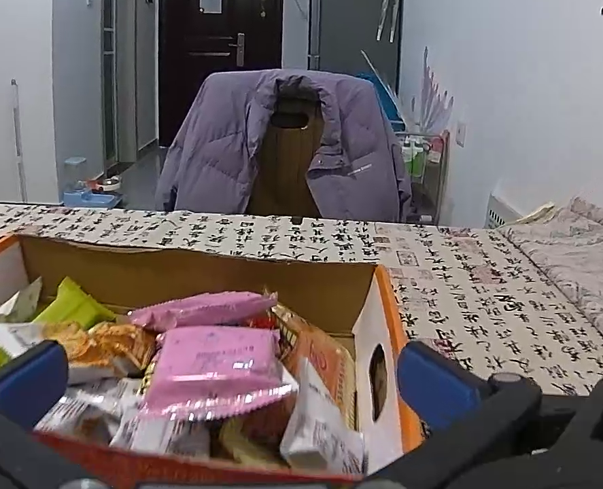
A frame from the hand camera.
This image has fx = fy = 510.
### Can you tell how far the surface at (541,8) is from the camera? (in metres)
1.13

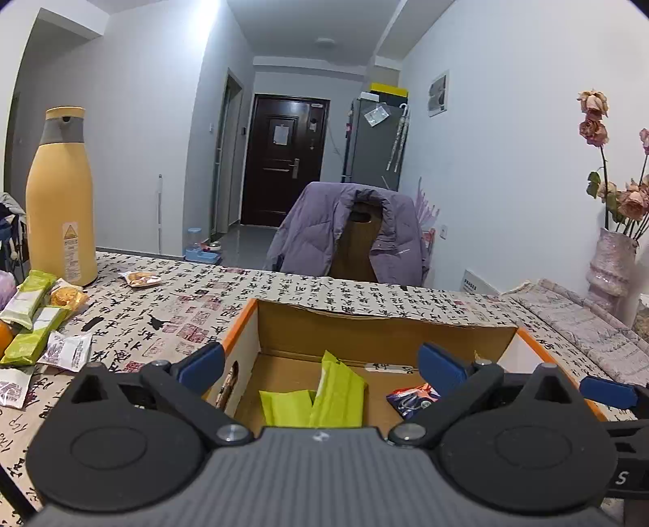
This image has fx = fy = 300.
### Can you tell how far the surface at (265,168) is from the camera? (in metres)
4.38

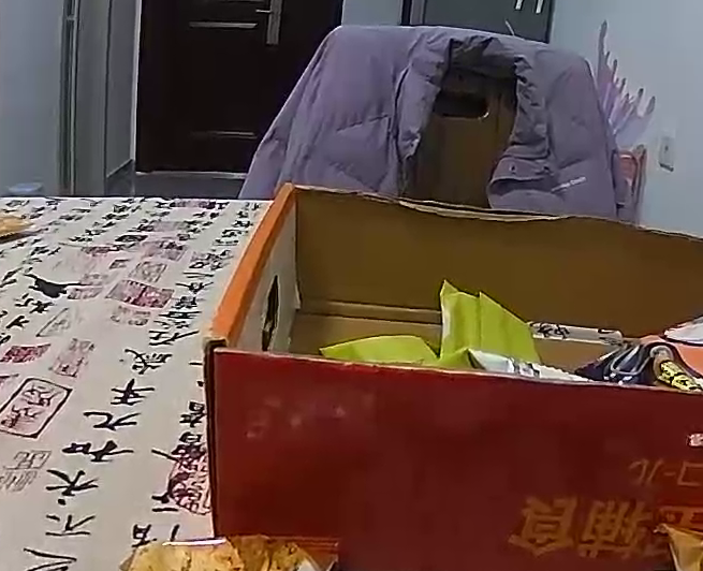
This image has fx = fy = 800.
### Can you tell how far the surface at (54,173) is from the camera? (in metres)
3.28

